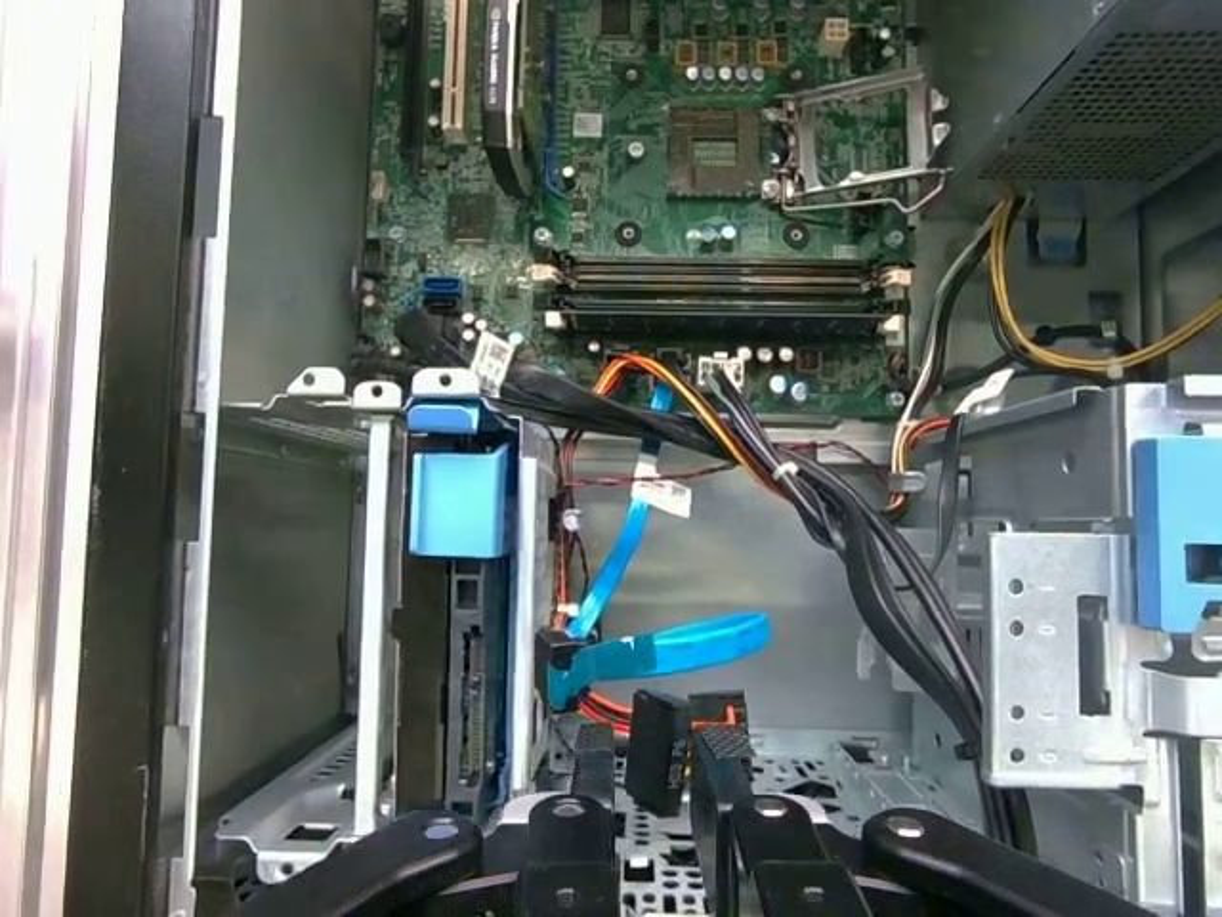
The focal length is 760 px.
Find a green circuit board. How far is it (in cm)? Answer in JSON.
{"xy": [646, 81], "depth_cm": 34.4}
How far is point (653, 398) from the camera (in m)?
0.29
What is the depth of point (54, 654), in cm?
35.7
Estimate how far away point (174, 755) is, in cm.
18.1
